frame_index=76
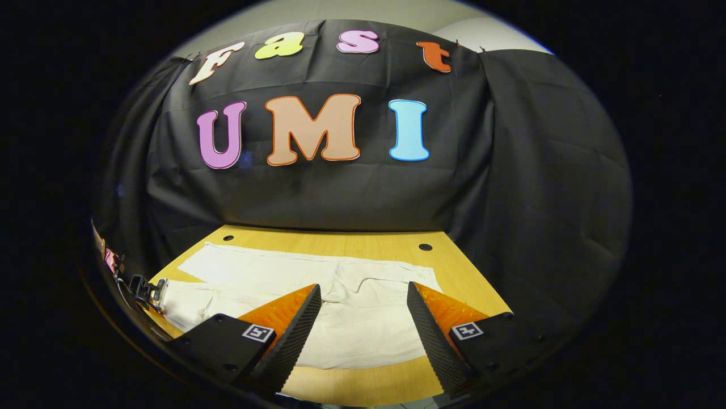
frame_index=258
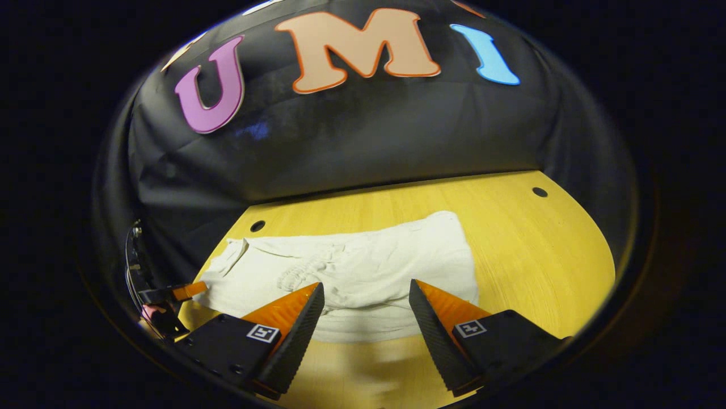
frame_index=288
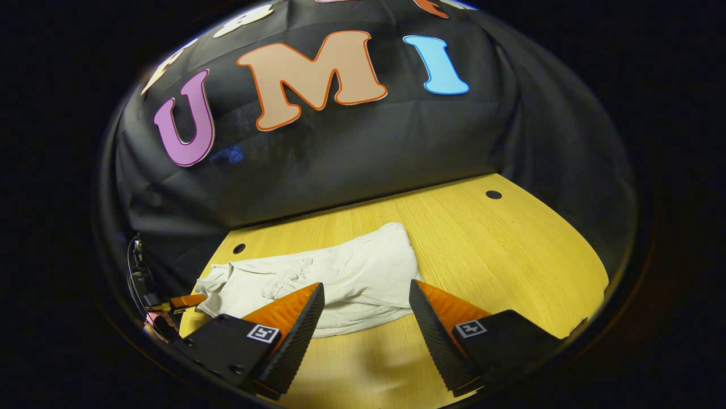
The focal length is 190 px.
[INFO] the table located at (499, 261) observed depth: 30 centimetres
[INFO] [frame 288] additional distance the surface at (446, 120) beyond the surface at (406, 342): 23 centimetres
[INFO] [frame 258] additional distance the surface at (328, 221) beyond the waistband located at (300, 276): 14 centimetres
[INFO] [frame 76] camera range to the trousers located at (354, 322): 31 centimetres
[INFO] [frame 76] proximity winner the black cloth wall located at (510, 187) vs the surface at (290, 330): the surface at (290, 330)
